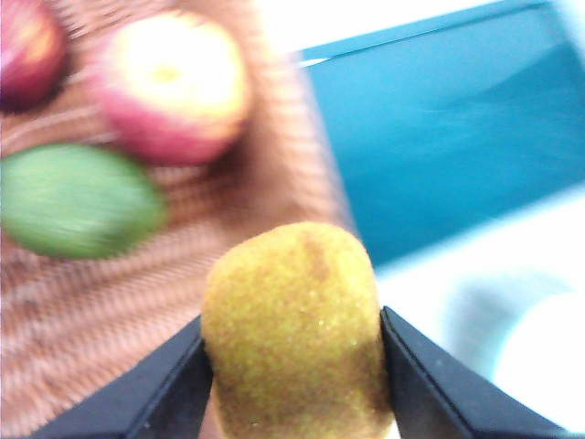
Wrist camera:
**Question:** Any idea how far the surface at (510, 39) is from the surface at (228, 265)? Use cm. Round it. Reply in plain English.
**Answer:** The surface at (510, 39) and the surface at (228, 265) sit about 31 cm from each other.

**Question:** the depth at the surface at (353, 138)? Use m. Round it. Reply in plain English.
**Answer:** Measured from the camera, the surface at (353, 138) is 0.28 m away.

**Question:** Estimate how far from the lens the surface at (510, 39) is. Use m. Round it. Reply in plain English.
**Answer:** The surface at (510, 39) is at a depth of 0.32 m.

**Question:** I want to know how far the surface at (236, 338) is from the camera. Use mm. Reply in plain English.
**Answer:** The distance between the lens and the surface at (236, 338) is 93 mm.

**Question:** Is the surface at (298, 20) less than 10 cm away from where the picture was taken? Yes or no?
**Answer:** no

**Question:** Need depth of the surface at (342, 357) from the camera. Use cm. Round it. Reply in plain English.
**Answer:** The surface at (342, 357) is at a depth of 9 cm.

